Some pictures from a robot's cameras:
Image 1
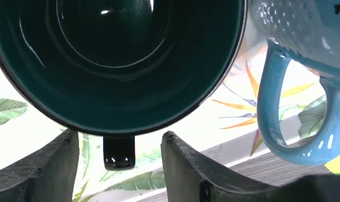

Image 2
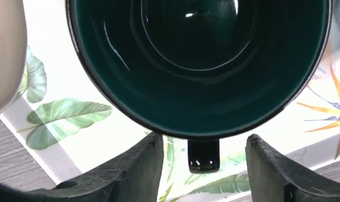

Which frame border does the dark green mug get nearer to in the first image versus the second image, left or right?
left
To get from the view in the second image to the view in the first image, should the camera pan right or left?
right
